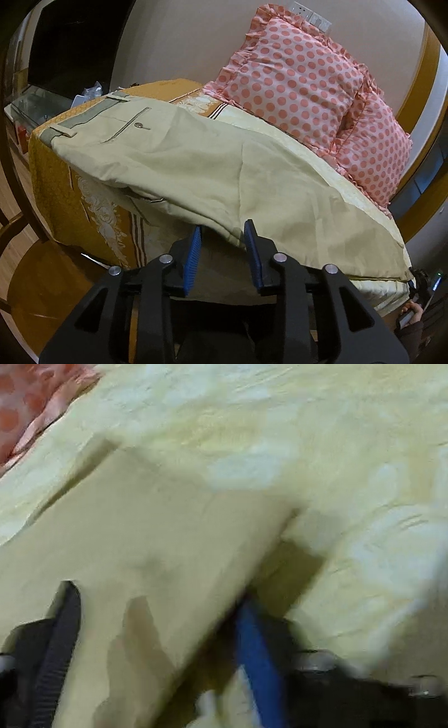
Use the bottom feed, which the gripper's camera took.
7 cm — is the spot at pixel (294, 616) closer than that to the camera?
Answer: nope
depth check: the spot at pixel (343, 411) beyond the spot at pixel (231, 675)?
Answer: yep
Does the yellow bedspread at (377, 438) or the spot at pixel (326, 369) sit farther from the camera?
Answer: spot at pixel (326, 369)
